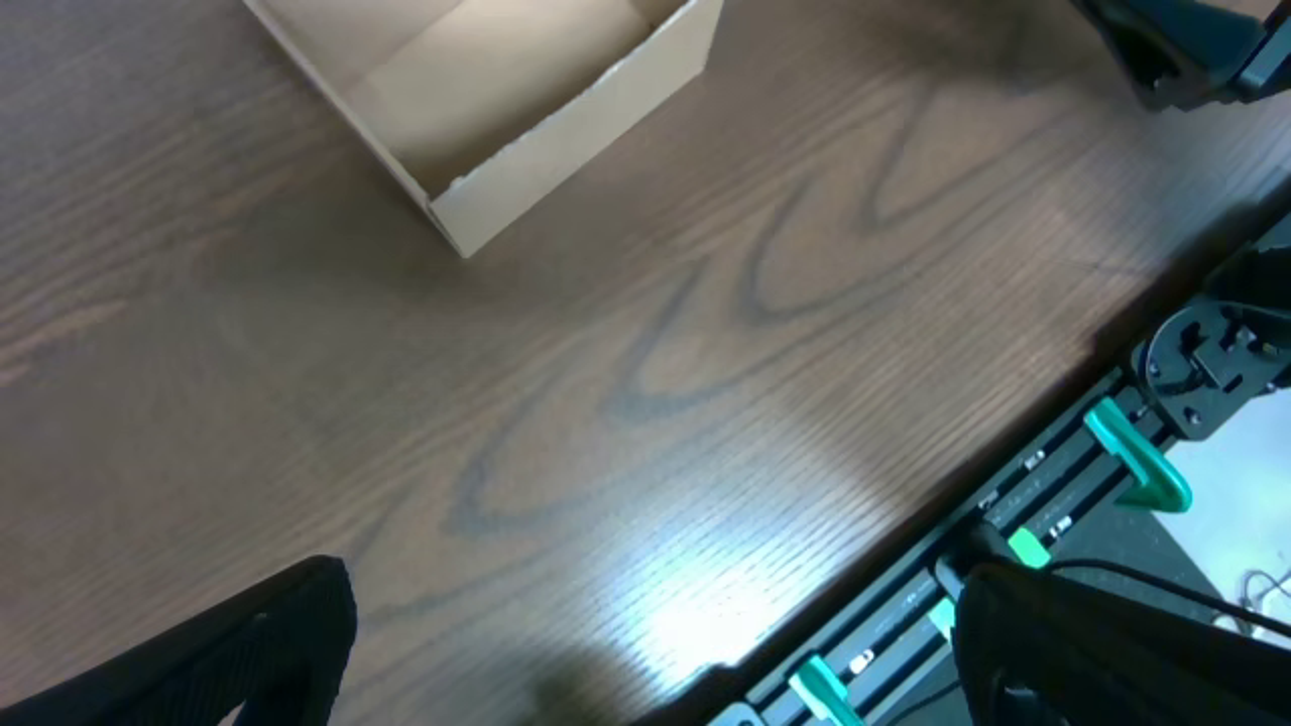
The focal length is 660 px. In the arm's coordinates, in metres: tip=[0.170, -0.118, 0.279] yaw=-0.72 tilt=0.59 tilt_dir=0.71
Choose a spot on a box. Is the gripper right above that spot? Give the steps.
Box: at (487, 89)
Spot straight below the gripper: (601, 488)
Gap right in the picture: about -0.075 m
Gap up in the picture: about 0.240 m
Picture right, in the arm's axes = (cos(yaw), sin(yaw)) = (cos(-0.72), sin(-0.72)) = (0.752, -0.659)
Picture up, in the arm's axes = (-sin(yaw), cos(yaw)) = (0.659, 0.752)
Move = gap right * picture right + gap up * picture up = -0.075 * (0.752, -0.659) + 0.240 * (0.659, 0.752) = (0.102, 0.230) m
Target = tip + move = (0.170, -0.118) + (0.102, 0.230) = (0.272, 0.112) m
Length of the move = sqrt(0.102^2 + 0.230^2) = 0.252 m
Lined up (within 0.02 m)? 0.252 >= 0.02, so no
